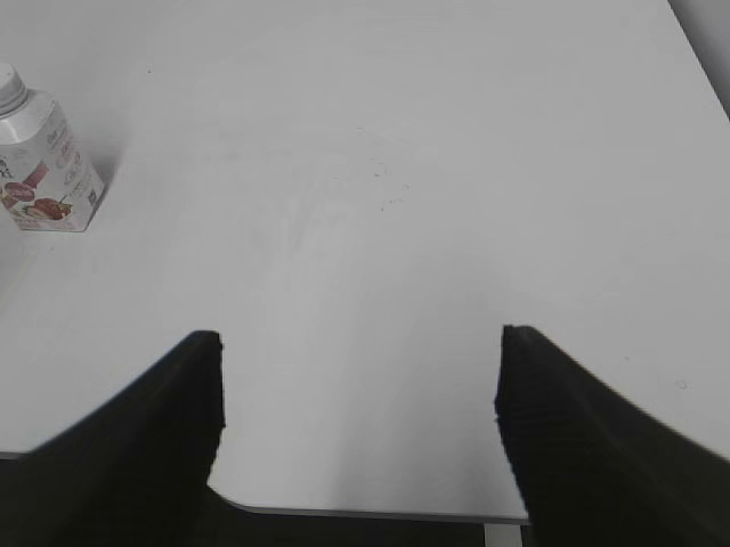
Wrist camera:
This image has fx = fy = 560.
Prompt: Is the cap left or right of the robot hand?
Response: Left

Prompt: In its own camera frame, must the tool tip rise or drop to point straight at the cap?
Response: Up

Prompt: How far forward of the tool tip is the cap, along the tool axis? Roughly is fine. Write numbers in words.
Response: Twenty-eight centimetres

